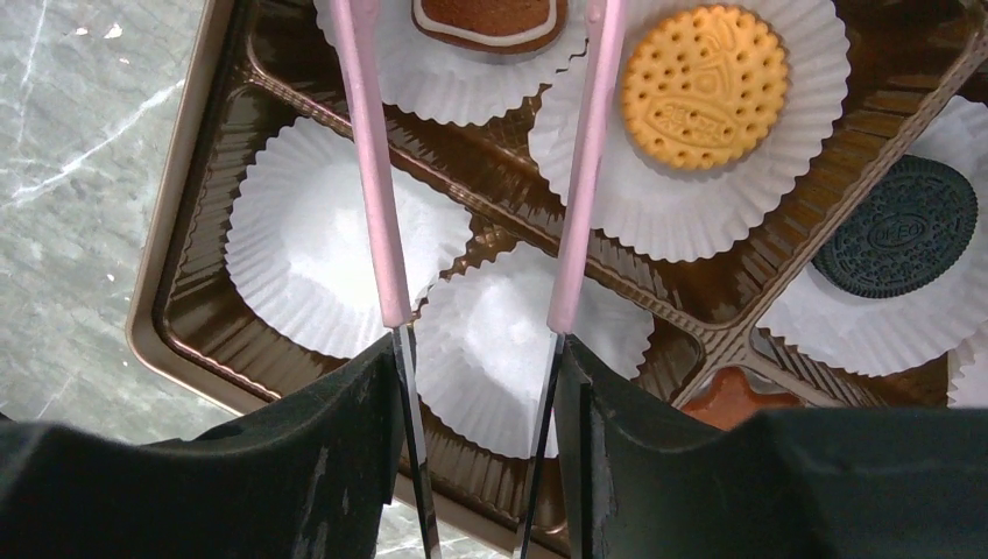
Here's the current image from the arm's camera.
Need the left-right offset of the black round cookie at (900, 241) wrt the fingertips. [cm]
13.4 right
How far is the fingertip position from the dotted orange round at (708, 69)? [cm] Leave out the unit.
10.4
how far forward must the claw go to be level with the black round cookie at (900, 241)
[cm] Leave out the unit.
3.2
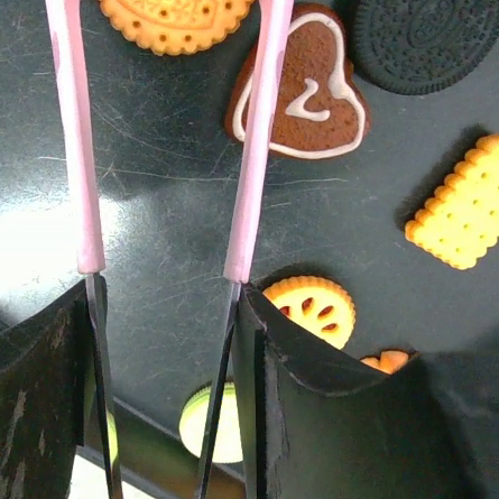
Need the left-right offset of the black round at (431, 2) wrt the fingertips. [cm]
7.6 right
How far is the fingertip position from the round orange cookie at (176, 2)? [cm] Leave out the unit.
8.3
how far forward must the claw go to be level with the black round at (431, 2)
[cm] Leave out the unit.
5.8
